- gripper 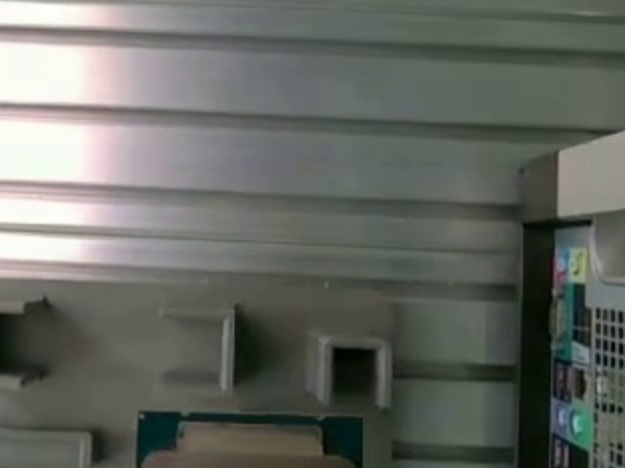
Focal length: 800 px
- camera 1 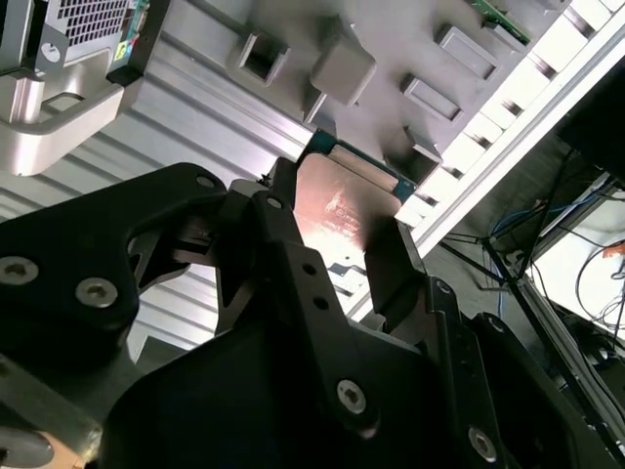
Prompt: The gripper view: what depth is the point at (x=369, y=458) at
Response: 39.4 centimeters

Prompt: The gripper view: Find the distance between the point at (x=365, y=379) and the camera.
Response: 37.9 centimeters

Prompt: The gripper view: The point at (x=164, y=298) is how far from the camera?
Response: 38.4 centimeters

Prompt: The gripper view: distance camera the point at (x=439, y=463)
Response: 40.4 centimeters

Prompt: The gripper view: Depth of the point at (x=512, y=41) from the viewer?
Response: 41.4 centimeters

